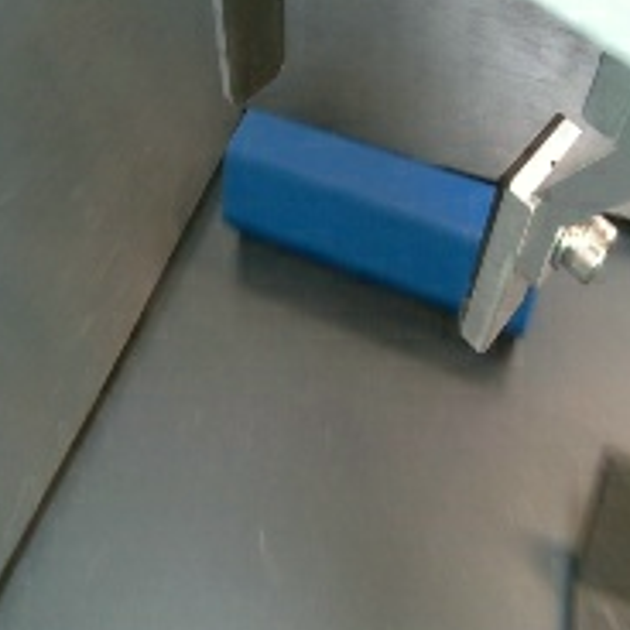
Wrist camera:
- In three-dimensional space, how far apart are the point at (477, 39) and the point at (5, 600)?
- 295 millimetres.
- In three-dimensional space, how far apart are the point at (39, 330) and the point at (460, 405)?
- 185 millimetres.
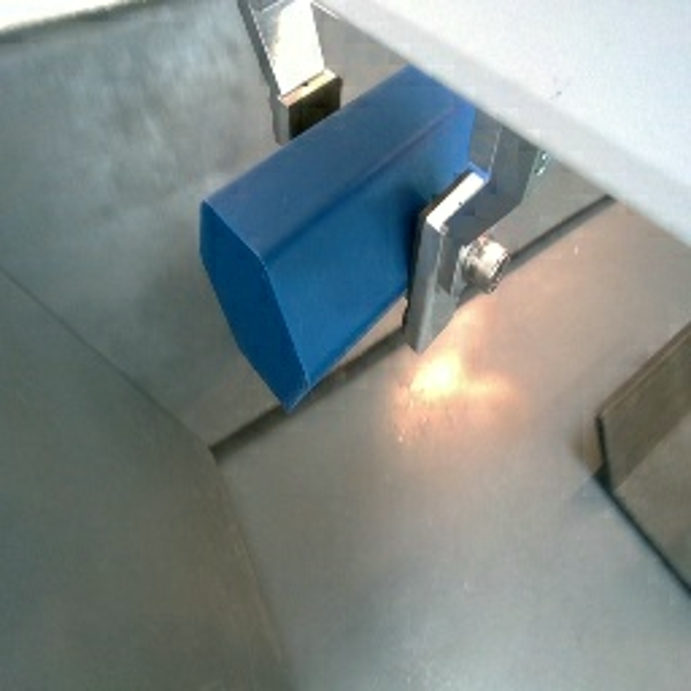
- In three-dimensional space, how far apart are the point at (265, 192) and the point at (444, 352)?
- 225 millimetres.
- In three-dimensional space, how far apart are the point at (95, 201) and the point at (333, 203)?
- 187 millimetres.
